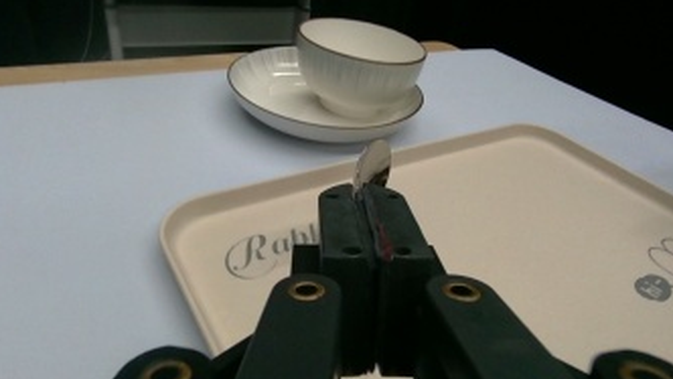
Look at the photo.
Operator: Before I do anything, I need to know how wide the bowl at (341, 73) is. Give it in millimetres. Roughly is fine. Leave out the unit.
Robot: 100
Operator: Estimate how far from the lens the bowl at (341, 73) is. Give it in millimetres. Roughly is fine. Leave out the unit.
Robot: 355
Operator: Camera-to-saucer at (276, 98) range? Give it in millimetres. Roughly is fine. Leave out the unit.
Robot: 421
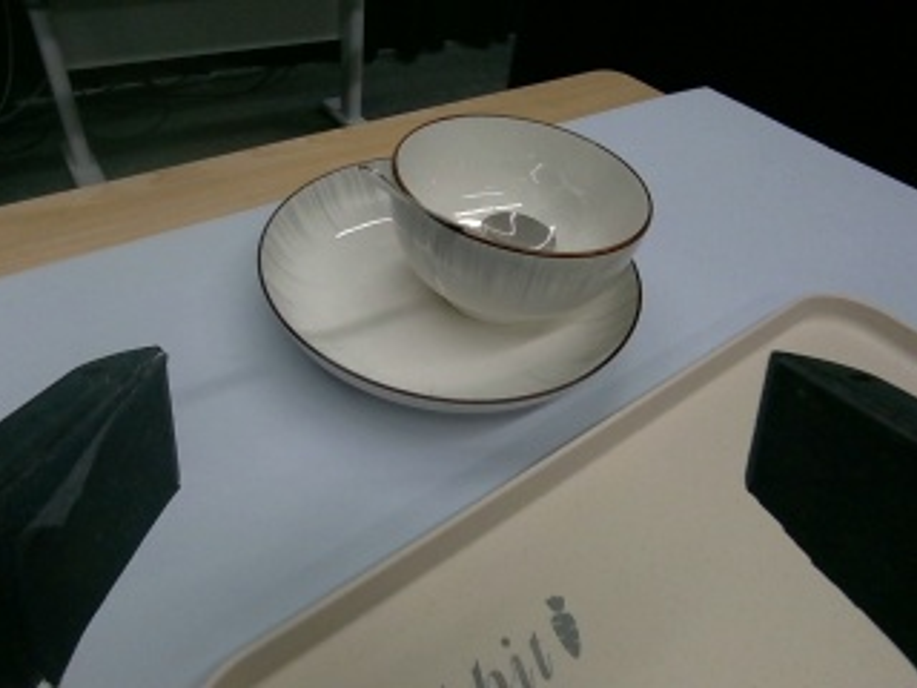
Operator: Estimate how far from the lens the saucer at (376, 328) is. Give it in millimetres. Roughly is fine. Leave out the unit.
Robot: 293
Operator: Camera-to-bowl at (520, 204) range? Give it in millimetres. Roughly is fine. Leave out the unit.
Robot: 320
